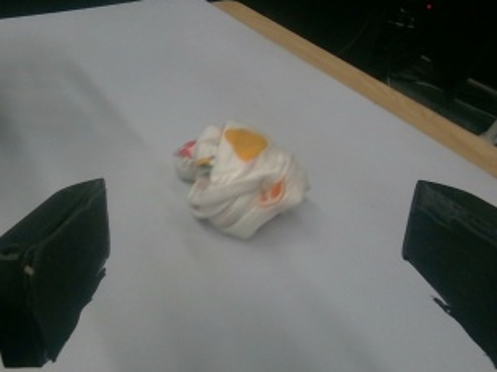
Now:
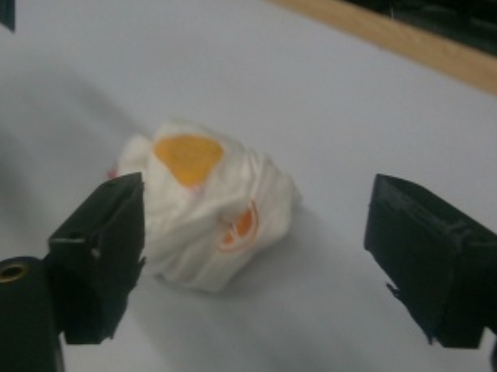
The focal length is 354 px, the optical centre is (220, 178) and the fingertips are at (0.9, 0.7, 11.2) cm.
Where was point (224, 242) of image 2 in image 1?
[261, 200]
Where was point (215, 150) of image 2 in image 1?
[262, 142]
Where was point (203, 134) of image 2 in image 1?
[255, 131]
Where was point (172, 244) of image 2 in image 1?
[230, 194]
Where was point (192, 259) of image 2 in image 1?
[239, 207]
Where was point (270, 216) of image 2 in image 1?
[291, 190]
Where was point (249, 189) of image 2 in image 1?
[282, 169]
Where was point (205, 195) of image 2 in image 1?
[254, 167]
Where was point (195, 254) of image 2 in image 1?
[241, 204]
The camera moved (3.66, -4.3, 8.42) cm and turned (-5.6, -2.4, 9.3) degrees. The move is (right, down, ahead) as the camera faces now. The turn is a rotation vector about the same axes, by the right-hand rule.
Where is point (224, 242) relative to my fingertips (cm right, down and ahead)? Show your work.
In image 1: (261, 200)
Lens distortion: small
Corrected for the turn = (261, 200) rotated by (5.6, 2.4, -9.3) degrees = (276, 157)
Disparity in y = 157 - 242 = -85 px
Pixels from centre = 157 - 178 = -21 px
Depth = (focal length · move down - pixels from centre · move ahead) / disparity = (354 · (-4.3) - (-21) · 8.42) / (-85) = (-1522.2 - (-176.82)) / (-85) = -1345.38 / (-85) = 15.8 cm
Right of the camera = (x - centre x) · depth / focal length = (224 - 220) · 15.8 / 354 = 0.2 cm
Down from the camera = (y - centre y) · depth / focal length = (242 - 178) · 15.8 / 354 = 2.9 cm
From the fingertips = (right, down, depth) - fingertips = (0.2, 2.9, 15.8) - (0.9, 0.7, 11.2) = (-0.7, 2.2, 4.6) cm
Would the fingertips close on that exact spot? no
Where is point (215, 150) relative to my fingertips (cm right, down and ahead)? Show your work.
In image 1: (262, 142)
Lens distortion: small
Corrected for the turn = (262, 142) rotated by (5.6, 2.4, -9.3) degrees = (268, 99)
Disparity in x = 268 - 215 = 53 px
Pixels from centre = 268 - 220 = 48 px
Depth = (focal length · move right - pixels from centre · move ahead) / disparity = (354 · 3.66 - 48 · 8.42) / 53 = (1295.64 - 404.16) / 53 = 891.48 / 53 = 16.8 cm
Right of the camera = (x - centre x) · depth / focal length = (215 - 220) · 16.8 / 354 = -0.2 cm
Down from the camera = (y - centre y) · depth / focal length = (150 - 178) · 16.8 / 354 = -1.3 cm
From the fingertips = (right, down, depth) - fingertips = (-0.2, -1.3, 16.8) - (0.9, 0.7, 11.2) = (-1.1, -2.0, 5.6) cm
Would the fingertips close on that exact spot? no
